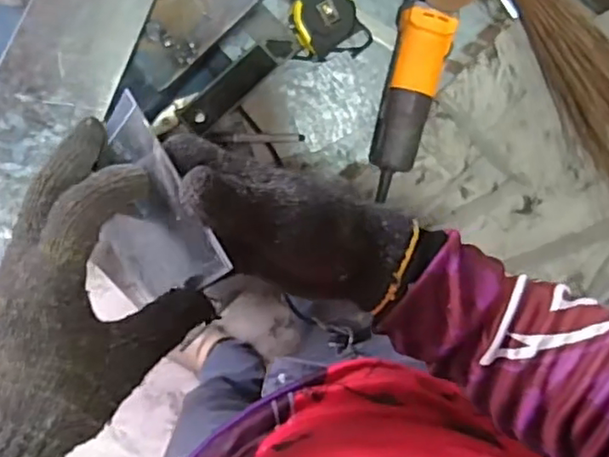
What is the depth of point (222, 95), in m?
0.775
